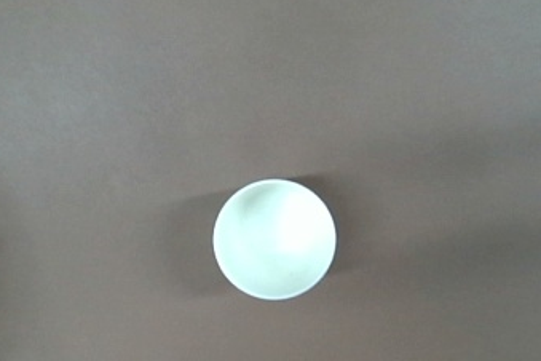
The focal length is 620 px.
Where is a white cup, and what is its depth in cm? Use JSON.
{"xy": [275, 234], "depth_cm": 42.4}
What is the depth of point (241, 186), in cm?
46.8
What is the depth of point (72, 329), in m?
0.491
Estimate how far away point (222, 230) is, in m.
0.414
